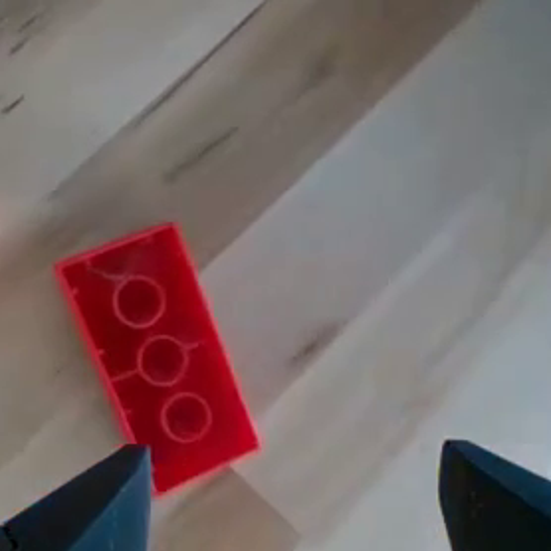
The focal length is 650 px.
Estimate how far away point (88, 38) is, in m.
0.17
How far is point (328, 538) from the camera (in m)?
0.21
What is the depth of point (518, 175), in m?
0.22
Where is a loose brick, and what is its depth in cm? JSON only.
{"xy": [157, 355], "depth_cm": 16.7}
